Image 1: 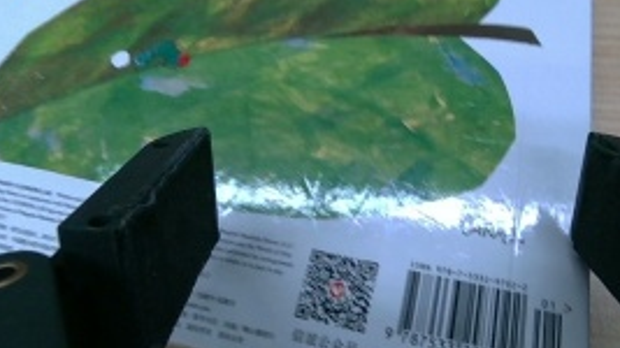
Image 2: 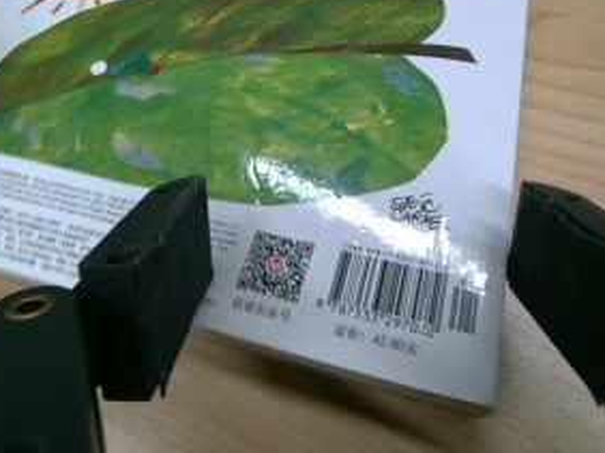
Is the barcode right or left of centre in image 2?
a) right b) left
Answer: a)
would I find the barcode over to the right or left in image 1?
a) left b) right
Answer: b)
